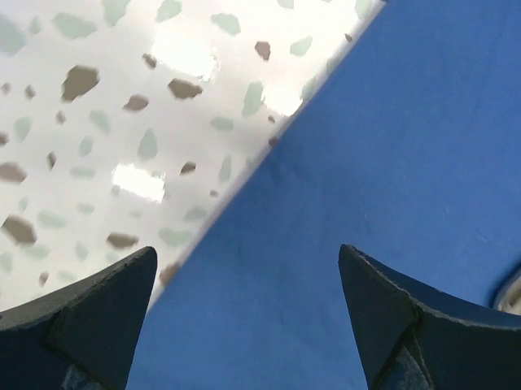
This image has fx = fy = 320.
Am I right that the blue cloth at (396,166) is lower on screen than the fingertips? No.
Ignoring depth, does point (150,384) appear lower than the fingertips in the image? Yes.
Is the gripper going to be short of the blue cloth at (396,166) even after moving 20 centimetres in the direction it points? No.
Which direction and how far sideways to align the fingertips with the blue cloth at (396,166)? Right 98 millimetres.
